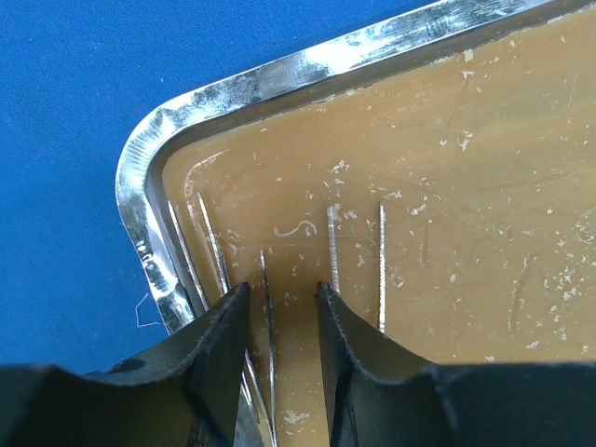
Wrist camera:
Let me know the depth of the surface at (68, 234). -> Roughly 0.154 m.
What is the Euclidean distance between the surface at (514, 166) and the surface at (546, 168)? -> Roughly 0.012 m.
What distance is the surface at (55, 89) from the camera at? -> Roughly 0.144 m.
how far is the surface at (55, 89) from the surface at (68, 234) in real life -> Roughly 0.059 m.
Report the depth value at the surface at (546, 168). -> Roughly 0.141 m.
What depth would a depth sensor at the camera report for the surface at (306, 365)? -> Roughly 0.158 m.
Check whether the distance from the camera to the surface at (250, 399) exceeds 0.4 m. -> No.
